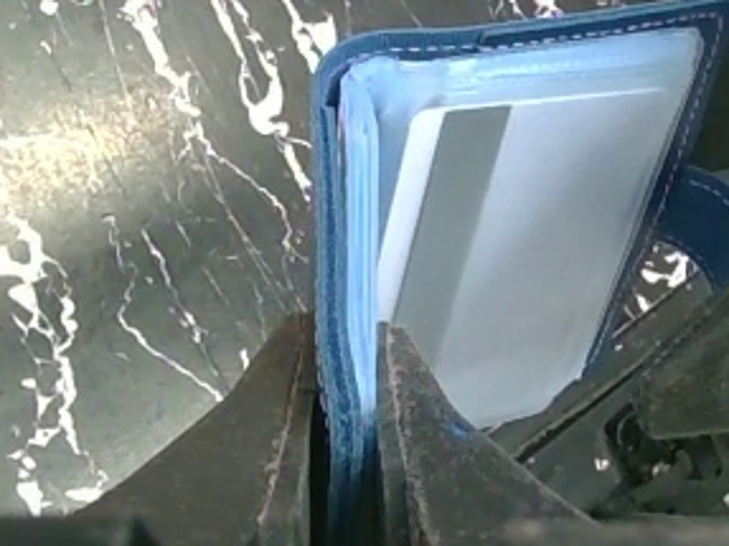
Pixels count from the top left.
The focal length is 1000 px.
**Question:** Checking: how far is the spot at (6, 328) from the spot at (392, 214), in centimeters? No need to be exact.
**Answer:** 25

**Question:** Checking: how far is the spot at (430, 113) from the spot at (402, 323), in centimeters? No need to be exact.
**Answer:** 5

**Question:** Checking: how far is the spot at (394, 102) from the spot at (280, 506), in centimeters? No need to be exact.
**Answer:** 9

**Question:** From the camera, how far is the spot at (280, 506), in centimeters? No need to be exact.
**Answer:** 9

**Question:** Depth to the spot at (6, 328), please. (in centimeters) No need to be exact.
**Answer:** 38

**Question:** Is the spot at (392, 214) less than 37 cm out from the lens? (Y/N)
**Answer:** Y

